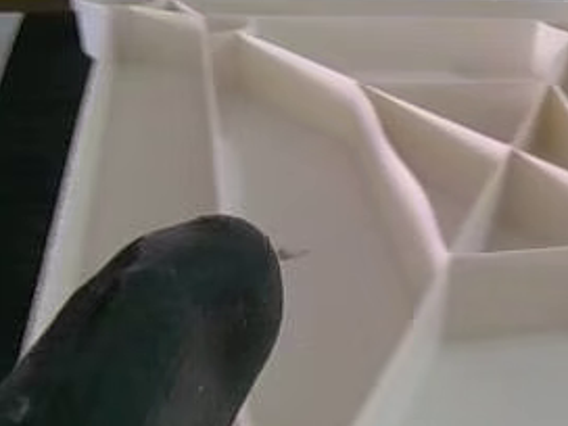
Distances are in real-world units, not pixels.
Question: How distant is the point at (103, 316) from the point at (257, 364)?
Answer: 2.7cm

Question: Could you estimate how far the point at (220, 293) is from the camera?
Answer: 8.4cm

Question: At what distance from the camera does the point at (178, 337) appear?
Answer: 7.5cm

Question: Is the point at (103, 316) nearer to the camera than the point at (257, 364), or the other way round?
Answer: The point at (103, 316)

